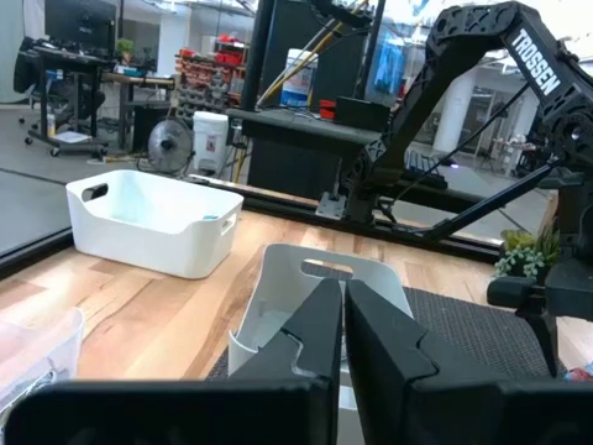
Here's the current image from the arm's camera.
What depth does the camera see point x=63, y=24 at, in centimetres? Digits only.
368.9
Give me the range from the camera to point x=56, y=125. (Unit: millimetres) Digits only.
4026
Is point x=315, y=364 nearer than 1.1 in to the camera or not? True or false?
false
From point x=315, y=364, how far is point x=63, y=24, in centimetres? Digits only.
458.6
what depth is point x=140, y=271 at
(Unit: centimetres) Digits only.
59.4
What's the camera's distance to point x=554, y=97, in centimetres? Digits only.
41.3
